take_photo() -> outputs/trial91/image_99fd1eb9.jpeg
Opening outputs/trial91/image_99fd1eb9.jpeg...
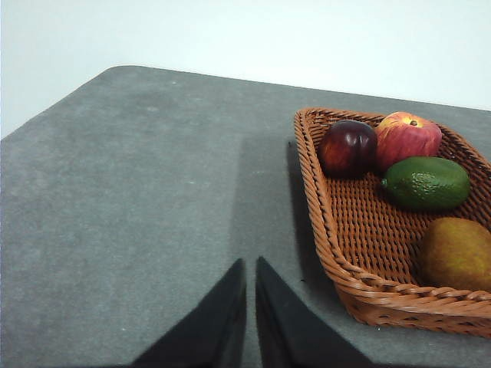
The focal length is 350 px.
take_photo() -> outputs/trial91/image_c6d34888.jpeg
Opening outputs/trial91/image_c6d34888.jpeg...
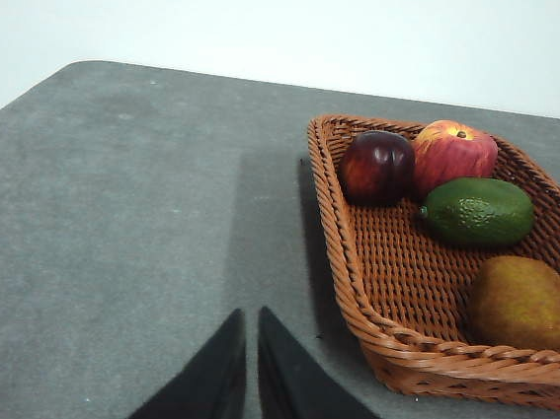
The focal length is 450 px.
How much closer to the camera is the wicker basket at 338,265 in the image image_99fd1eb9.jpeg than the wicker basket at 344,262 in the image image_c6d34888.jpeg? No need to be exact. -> 0.03 metres
